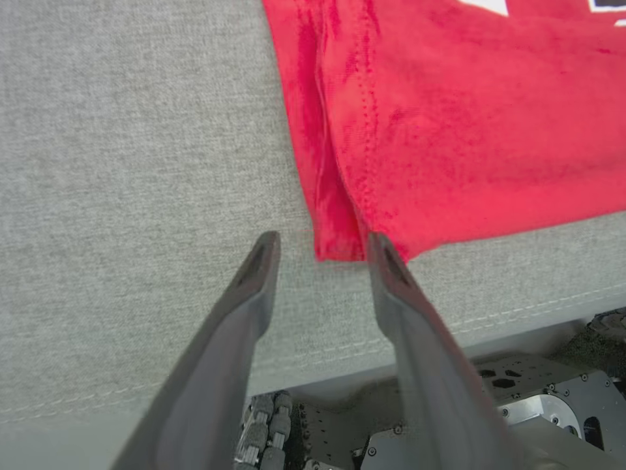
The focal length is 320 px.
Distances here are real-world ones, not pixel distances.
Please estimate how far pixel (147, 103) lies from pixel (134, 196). 0.034 m
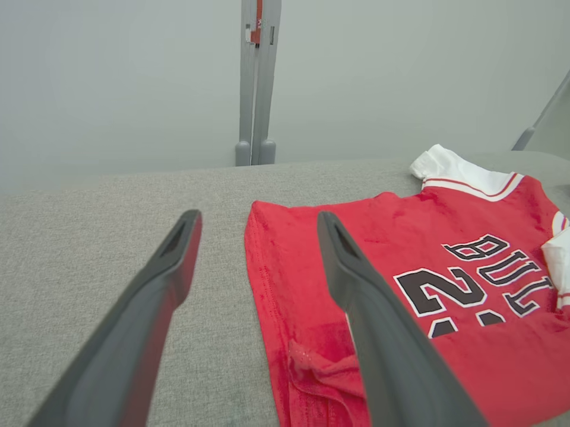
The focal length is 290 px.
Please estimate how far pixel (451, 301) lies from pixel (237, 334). 0.200 m
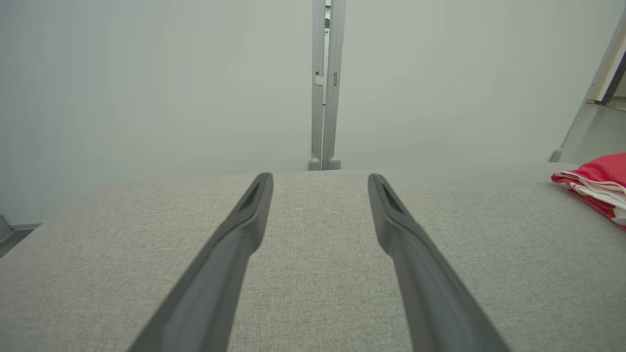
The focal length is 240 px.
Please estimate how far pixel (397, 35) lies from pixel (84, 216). 0.774 m
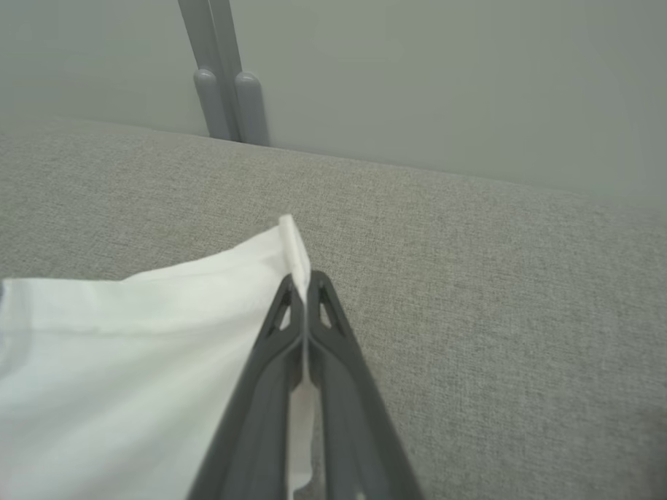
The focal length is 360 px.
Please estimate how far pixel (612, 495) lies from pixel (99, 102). 0.746 m
